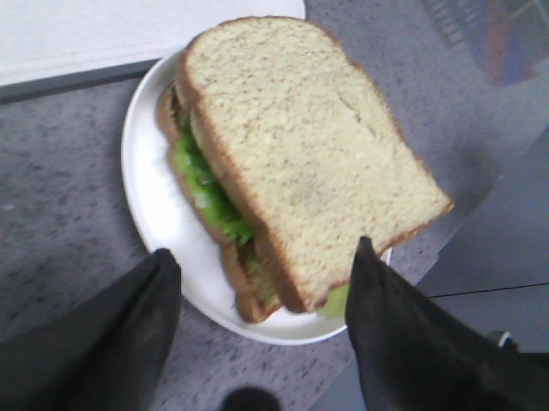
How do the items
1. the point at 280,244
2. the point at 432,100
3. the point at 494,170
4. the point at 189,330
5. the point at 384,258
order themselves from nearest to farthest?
the point at 280,244
the point at 189,330
the point at 384,258
the point at 432,100
the point at 494,170

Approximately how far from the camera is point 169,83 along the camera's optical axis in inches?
8.86

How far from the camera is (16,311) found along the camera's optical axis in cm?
17.0

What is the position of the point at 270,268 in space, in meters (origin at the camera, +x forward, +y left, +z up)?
(0.193, 0.002, -0.038)

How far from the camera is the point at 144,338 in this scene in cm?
8.9

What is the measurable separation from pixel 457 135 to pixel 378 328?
1.236 ft

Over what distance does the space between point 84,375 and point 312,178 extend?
14.6cm

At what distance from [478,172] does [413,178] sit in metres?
0.238

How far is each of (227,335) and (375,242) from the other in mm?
90

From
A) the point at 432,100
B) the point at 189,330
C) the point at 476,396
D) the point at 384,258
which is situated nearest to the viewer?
the point at 476,396

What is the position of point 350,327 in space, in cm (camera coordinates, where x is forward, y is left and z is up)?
(11.2, -2.0, -3.8)

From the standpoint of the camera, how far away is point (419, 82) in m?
0.415

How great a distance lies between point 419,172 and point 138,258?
15.5 centimetres

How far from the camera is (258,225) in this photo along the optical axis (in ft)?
0.620

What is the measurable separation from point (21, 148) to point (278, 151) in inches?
4.50

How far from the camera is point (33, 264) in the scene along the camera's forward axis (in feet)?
0.584

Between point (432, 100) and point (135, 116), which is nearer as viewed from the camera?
point (135, 116)

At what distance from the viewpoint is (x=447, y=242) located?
35.7 centimetres

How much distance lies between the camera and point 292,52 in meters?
0.223

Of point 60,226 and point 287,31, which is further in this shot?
point 287,31

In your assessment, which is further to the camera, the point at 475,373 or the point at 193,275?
the point at 193,275

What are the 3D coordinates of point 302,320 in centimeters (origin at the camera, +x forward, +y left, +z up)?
(23.7, -1.5, -7.6)

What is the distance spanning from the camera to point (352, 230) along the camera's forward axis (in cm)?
20.1
